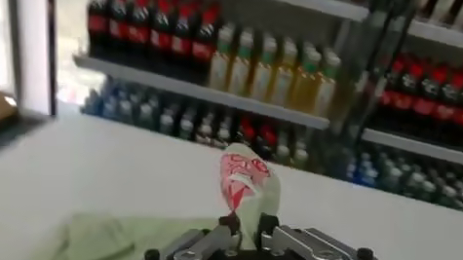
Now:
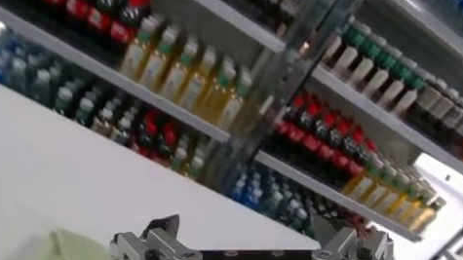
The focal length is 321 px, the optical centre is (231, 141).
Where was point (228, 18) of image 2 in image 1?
[300, 2]
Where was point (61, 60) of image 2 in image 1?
[156, 92]
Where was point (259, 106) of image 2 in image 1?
[356, 83]
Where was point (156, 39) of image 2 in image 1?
[235, 46]
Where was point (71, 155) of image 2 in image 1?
[194, 173]
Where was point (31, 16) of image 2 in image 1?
[126, 60]
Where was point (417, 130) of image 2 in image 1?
out of view
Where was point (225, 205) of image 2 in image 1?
[349, 192]
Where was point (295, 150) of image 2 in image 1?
[406, 119]
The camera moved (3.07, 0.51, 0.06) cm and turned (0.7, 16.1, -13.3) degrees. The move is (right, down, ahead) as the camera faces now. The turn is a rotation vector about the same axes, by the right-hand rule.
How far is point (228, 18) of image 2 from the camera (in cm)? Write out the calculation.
In image 1: (300, 2)
Lens distortion: small
Without the rotation = (300, 2) rotated by (-0.7, -16.1, 13.3) degrees = (238, 20)
Disparity in x = 238 − 228 = 10 px
Pixels from centre = 238 − 231 = 7 px
Depth = (focal length × move right − pixels from centre × move ahead) / disparity = (321 × 3.07 − 7 × 0.06) / 10 = (985.47 − 0.42) / 10 = 985.05 / 10 = 98.5 cm
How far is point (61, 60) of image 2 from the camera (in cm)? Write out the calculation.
In image 1: (156, 92)
Lens distortion: small
Without the rotation = (156, 92) rotated by (-0.7, -16.1, 13.3) degrees = (68, 62)
Disparity in x = 68 − 61 = 7 px, too small to triangulate
Depth ≈ 116.9 cm
